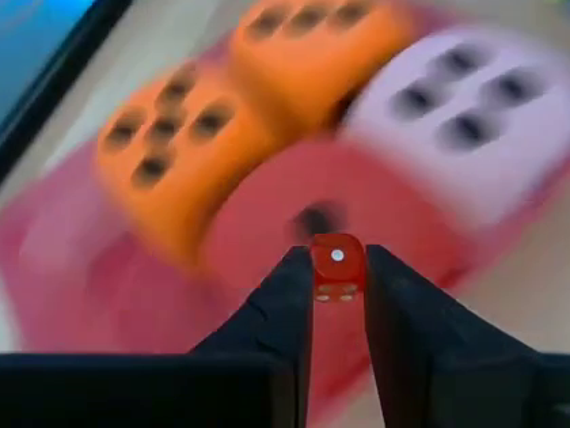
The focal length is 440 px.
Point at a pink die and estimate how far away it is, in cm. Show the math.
Position in the image: (474, 112)
Opposite edges: (398, 56), (555, 170)
Apparent size = √((555 - 398)² + (170 - 56)²) = 194 px
Real size ≈ 8.5 cm
Distance from the camera = focal length · real size / apparent size = 440 · 8.5 / 194 = 19.3 cm
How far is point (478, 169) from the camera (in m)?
0.172
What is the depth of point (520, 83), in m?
0.186
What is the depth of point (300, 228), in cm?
16.8
